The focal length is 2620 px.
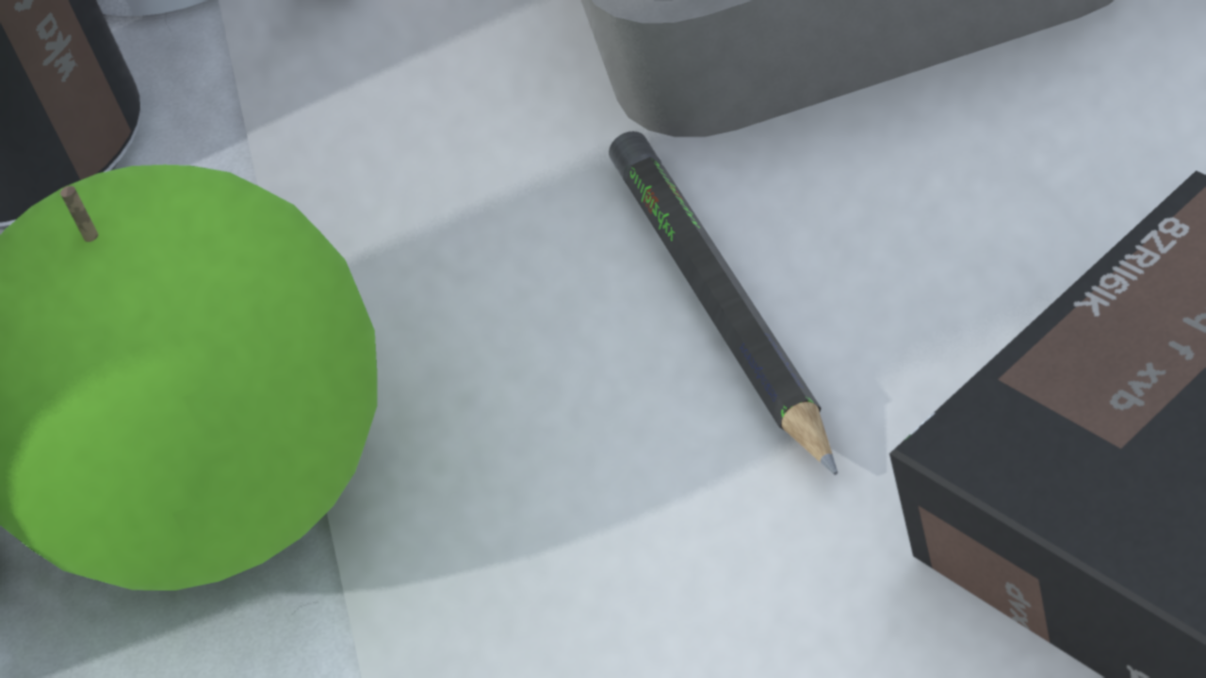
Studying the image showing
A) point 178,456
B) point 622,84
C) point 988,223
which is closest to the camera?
point 178,456

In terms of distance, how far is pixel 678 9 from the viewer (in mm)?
489

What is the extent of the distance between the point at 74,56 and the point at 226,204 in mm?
108

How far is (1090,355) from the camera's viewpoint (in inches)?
16.12

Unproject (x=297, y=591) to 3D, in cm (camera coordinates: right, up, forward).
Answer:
(-5.3, -4.4, 45.2)

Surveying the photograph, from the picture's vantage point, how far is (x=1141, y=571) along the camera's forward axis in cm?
37.9

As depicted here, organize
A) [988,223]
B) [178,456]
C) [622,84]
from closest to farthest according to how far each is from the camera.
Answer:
1. [178,456]
2. [988,223]
3. [622,84]

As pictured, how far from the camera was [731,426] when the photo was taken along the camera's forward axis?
454 millimetres

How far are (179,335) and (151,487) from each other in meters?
0.025

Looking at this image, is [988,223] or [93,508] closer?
[93,508]

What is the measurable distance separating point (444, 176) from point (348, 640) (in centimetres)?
11.3

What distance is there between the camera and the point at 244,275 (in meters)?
0.419

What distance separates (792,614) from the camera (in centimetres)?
42.3

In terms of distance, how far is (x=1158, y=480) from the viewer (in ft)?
1.278

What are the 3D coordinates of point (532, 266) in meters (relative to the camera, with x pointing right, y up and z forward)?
(-0.013, 0.014, 0.494)

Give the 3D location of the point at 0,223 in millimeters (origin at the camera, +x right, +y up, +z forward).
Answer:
(-123, 24, 534)

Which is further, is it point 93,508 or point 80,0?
point 80,0

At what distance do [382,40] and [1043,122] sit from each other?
146mm

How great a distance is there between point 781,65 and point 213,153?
0.123 m

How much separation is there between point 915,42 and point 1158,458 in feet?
0.441

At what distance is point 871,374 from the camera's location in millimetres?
455

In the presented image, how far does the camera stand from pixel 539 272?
492mm
